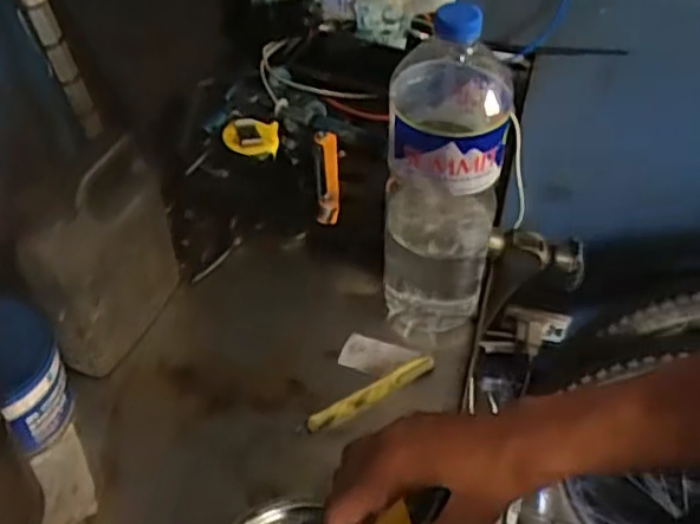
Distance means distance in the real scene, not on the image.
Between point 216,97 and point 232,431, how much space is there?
37.5 centimetres

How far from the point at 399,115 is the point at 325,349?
26.0cm

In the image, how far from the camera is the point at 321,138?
0.75 metres

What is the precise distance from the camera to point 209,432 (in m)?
0.63

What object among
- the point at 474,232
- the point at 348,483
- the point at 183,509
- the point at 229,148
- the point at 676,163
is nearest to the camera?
the point at 348,483

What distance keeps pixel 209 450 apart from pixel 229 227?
0.766ft

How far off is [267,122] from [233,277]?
0.573ft

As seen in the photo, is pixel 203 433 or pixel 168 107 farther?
pixel 168 107

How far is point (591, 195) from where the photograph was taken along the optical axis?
1.08 meters

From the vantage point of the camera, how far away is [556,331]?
1357mm

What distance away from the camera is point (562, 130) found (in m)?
1.00

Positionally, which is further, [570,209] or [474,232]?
[570,209]

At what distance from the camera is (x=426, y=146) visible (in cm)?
51.2

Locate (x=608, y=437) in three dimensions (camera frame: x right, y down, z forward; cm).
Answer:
(15.7, 10.6, 44.7)

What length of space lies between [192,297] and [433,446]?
0.33m

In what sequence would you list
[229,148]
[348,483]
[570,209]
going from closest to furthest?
1. [348,483]
2. [229,148]
3. [570,209]

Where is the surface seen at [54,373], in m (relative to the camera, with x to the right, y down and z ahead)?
(-0.229, 0.086, 0.577)

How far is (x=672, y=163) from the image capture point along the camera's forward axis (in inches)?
39.43

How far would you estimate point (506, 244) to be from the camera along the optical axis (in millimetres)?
697

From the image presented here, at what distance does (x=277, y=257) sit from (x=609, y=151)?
53.7 cm

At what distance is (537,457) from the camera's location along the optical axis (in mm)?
454

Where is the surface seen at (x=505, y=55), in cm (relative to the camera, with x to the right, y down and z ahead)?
(19.5, -26.0, 90.8)

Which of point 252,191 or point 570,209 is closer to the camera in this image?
point 252,191
